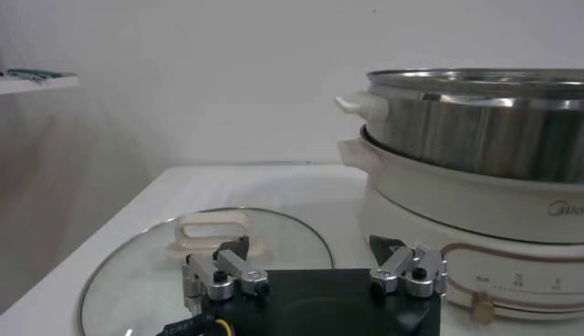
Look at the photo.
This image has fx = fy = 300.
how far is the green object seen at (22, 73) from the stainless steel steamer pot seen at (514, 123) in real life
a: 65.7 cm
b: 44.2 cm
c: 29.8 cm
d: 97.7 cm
a
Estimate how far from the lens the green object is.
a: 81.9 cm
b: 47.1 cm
b
